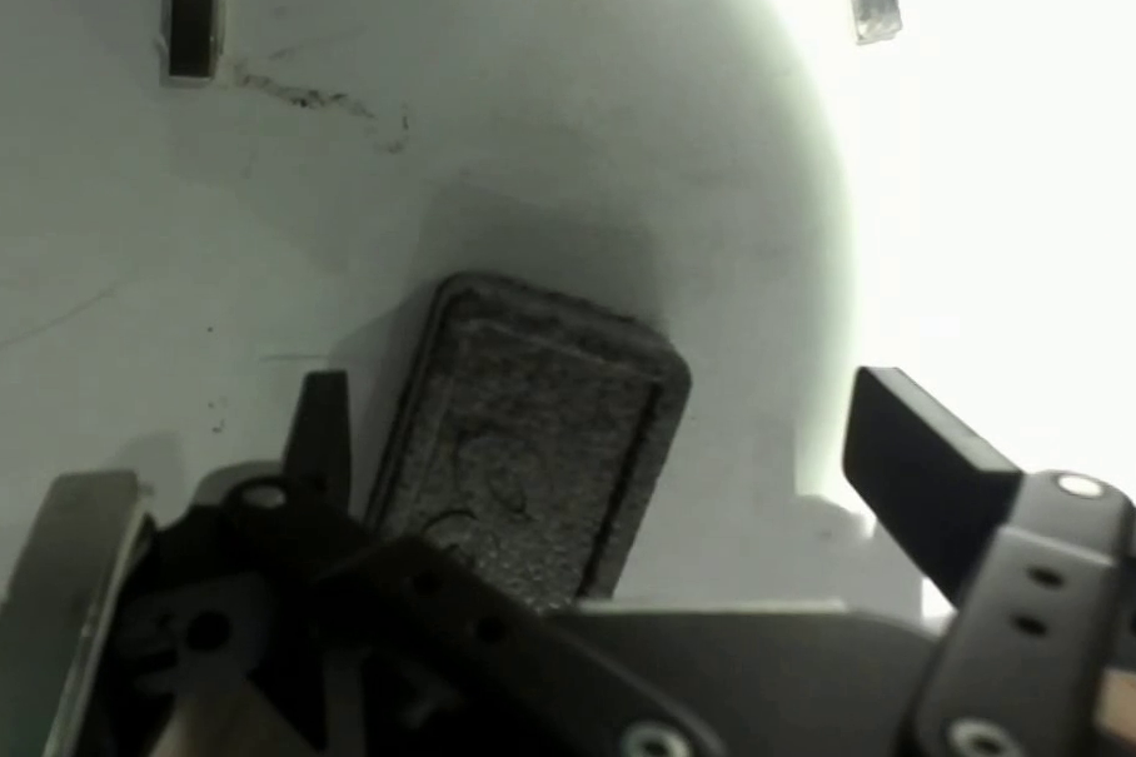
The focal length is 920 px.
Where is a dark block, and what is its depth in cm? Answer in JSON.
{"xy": [529, 432], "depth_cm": 19.3}
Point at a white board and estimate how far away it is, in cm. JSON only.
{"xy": [40, 205], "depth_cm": 21.3}
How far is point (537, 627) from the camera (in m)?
0.085
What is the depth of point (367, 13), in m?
0.202
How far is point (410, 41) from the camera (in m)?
0.202
